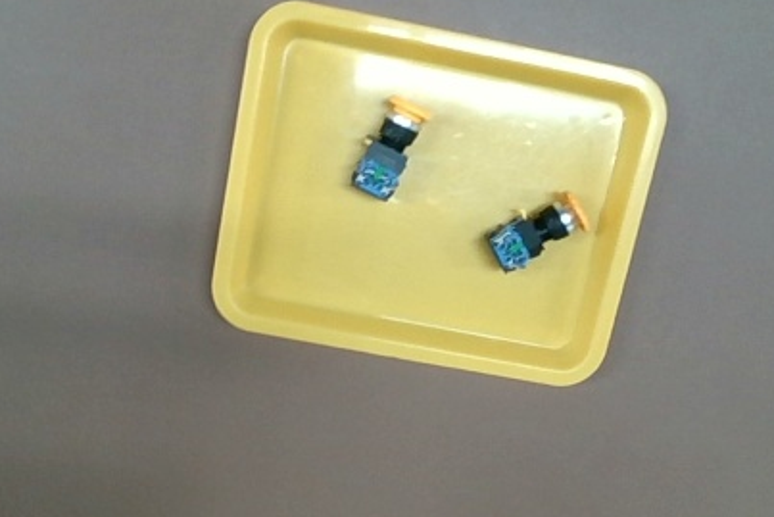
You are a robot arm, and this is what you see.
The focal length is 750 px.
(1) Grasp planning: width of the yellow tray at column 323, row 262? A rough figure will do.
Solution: 34 centimeters
